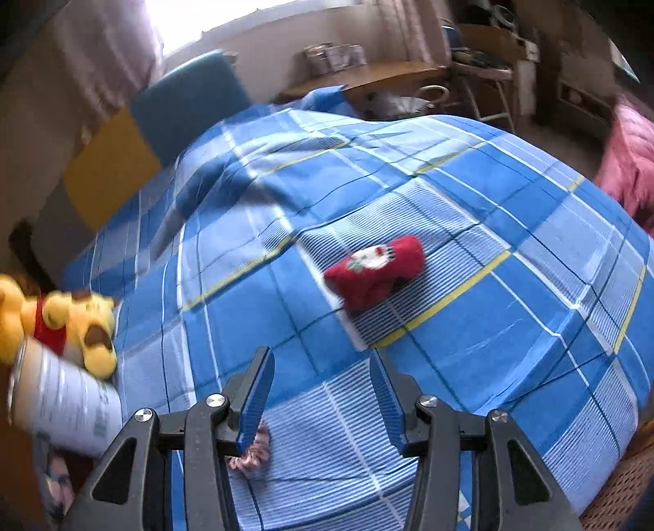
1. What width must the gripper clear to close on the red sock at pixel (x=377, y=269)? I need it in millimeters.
42 mm
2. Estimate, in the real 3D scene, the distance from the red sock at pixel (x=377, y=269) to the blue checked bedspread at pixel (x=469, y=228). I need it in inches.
4.9 in
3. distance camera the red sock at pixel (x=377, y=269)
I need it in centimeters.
18.1 cm
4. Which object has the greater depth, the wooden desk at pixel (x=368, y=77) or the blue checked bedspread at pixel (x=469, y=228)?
the wooden desk
